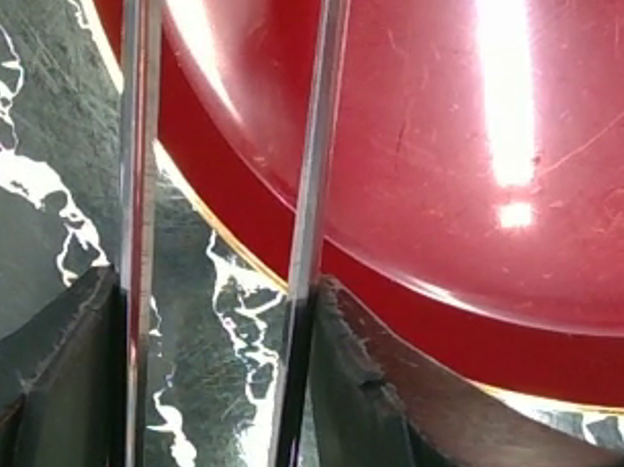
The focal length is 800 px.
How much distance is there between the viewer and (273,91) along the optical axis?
8.61 inches

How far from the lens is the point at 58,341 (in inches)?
4.12

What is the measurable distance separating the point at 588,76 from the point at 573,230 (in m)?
0.045

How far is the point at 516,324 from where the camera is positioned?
24.6 cm

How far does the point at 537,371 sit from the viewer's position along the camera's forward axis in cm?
23.7

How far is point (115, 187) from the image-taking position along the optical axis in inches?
9.31

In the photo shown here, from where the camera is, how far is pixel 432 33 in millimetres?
211

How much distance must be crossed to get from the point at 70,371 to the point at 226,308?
156 millimetres

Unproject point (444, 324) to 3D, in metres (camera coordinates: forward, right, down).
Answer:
(0.239, 0.038, 0.026)

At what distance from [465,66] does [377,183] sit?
40 millimetres

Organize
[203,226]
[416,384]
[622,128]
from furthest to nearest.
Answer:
[203,226], [622,128], [416,384]

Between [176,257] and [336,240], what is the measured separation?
5.0 cm

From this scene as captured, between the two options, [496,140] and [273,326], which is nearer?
[496,140]

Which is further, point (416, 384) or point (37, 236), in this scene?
point (37, 236)

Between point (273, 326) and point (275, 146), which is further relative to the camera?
point (273, 326)

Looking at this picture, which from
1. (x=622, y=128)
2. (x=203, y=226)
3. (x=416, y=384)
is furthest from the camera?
(x=203, y=226)

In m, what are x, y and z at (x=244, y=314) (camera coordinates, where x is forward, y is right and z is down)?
(0.255, -0.022, 0.026)

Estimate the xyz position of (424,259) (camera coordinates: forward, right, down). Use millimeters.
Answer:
(241, 32, 7)

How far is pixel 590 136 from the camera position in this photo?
0.729 ft

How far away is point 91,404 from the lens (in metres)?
0.115

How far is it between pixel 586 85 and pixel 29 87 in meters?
0.154

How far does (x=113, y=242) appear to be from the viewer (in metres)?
0.245

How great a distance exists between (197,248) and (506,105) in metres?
0.099
